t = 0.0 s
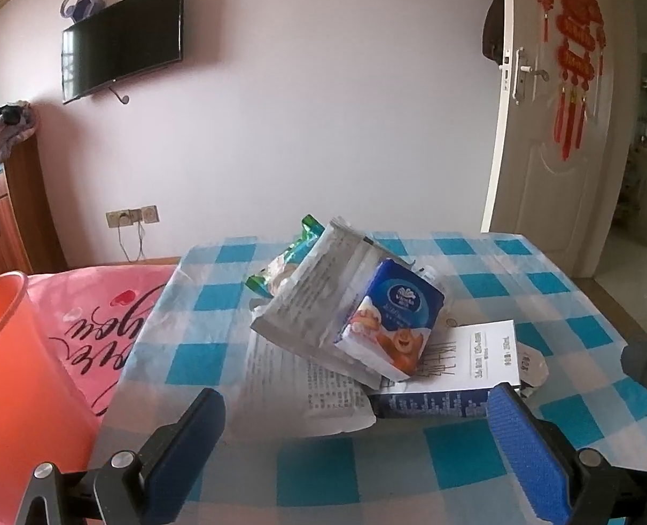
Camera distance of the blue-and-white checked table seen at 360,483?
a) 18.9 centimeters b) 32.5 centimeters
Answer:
a
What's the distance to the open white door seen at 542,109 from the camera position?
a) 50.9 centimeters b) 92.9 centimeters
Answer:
b
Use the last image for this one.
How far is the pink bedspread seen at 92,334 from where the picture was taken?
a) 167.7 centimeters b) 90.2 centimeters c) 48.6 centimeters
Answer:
c
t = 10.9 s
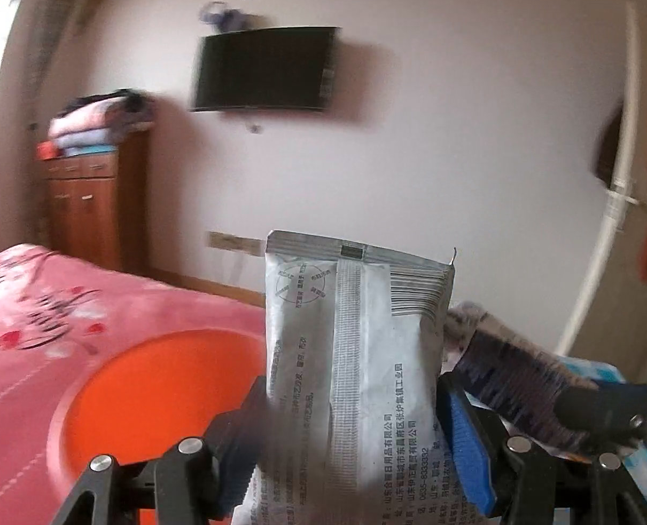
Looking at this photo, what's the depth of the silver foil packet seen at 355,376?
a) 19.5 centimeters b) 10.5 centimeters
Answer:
b
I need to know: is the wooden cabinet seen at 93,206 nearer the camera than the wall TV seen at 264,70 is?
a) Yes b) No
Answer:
b
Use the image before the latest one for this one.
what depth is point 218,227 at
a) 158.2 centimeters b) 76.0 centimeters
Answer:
a
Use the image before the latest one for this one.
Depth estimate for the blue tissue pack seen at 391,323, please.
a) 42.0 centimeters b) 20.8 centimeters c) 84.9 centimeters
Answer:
b
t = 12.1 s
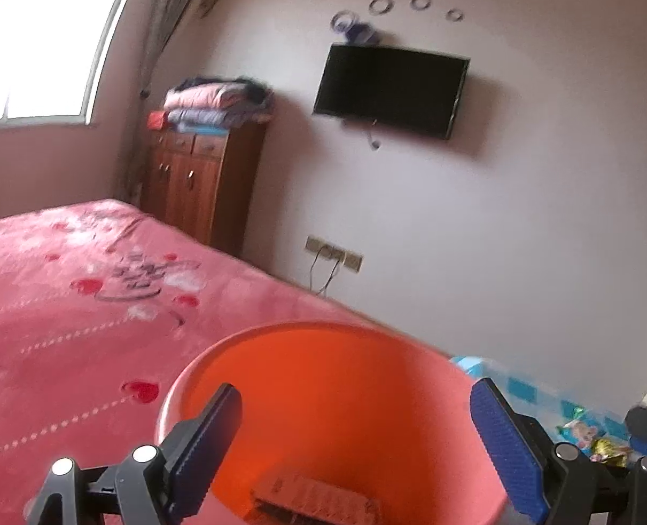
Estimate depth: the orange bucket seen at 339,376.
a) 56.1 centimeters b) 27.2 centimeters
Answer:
b
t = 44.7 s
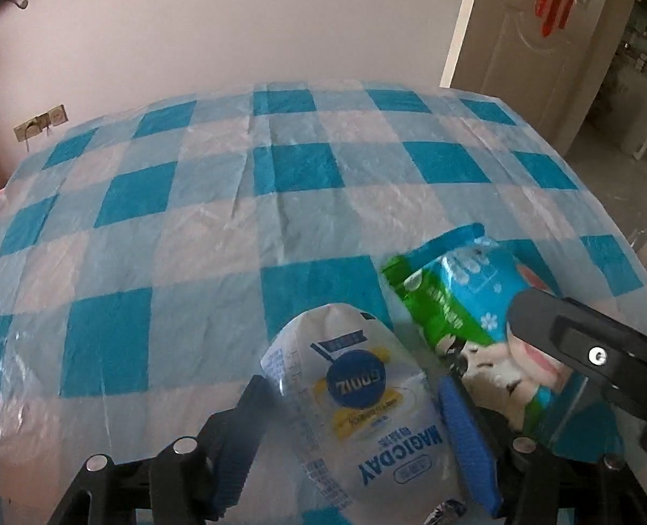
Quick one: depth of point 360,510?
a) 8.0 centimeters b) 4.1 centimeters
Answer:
a
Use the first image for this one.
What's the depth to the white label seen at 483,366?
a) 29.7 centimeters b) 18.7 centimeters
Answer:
b
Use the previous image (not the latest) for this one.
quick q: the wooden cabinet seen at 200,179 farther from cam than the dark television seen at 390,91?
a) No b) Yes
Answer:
b
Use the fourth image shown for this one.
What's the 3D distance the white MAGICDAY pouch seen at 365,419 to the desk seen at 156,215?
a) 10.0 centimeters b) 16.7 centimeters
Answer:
b
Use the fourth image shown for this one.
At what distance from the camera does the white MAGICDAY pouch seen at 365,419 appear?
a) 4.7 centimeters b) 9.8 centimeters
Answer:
b
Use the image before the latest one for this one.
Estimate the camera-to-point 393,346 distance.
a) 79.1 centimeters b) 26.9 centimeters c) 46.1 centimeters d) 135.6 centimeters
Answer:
b
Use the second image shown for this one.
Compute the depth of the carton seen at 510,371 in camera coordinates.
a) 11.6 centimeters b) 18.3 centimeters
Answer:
a
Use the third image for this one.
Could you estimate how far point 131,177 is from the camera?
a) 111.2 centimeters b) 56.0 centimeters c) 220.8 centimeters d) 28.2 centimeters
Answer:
c
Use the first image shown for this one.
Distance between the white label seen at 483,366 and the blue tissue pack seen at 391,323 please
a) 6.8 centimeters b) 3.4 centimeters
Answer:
a
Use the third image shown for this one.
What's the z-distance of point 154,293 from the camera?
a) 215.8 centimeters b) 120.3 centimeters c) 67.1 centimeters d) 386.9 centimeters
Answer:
c
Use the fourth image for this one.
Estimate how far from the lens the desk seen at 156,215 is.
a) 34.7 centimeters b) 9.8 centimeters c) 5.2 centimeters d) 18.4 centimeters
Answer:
d
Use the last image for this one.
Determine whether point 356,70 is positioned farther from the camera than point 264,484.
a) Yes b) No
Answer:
a
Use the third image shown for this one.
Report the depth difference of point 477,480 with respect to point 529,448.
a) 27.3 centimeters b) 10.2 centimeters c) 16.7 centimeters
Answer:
b
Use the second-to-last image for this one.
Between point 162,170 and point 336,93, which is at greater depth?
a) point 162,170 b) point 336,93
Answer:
a
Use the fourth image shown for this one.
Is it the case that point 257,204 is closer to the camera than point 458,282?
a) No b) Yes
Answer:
a
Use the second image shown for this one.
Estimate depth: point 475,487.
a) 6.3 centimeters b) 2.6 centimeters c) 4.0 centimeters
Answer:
a
